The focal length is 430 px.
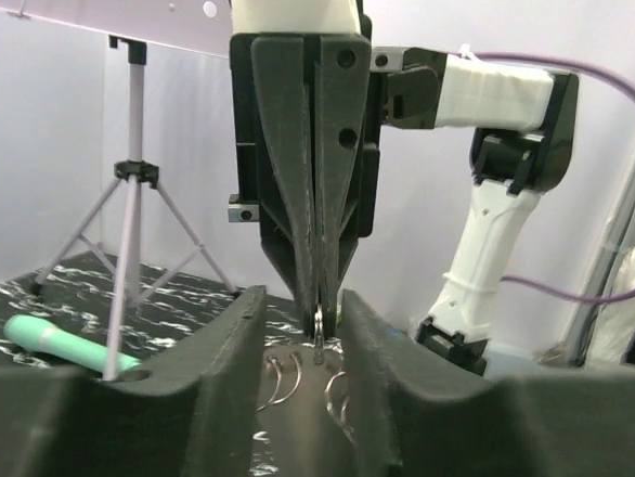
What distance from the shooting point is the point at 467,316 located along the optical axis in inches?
20.62

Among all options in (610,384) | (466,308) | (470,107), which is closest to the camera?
(610,384)

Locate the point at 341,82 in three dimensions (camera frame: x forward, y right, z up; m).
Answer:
(0.179, 0.010, 0.065)

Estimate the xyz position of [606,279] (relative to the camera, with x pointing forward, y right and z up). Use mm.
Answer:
(747, 506, -71)

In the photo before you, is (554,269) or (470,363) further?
(554,269)

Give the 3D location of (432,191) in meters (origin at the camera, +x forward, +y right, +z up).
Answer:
(0.807, 0.217, 0.089)

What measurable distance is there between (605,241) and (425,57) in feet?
2.031

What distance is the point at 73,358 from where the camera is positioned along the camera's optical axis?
0.566m

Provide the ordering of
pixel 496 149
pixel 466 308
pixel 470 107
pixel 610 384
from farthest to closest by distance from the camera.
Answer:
pixel 466 308 → pixel 496 149 → pixel 470 107 → pixel 610 384

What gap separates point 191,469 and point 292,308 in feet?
2.604

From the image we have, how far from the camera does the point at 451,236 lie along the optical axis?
0.822 m

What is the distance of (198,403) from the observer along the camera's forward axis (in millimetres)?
68

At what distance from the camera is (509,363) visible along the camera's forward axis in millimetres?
783

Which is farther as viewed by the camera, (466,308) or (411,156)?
(411,156)

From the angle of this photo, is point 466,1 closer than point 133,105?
No

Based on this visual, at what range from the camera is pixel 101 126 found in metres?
0.940

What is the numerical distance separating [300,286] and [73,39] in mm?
900

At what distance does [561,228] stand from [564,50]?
0.988 feet

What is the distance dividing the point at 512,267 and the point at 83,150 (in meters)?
0.916

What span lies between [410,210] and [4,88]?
748mm

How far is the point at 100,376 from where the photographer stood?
0.561m

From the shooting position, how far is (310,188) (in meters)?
0.174

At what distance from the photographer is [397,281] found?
87.0 cm
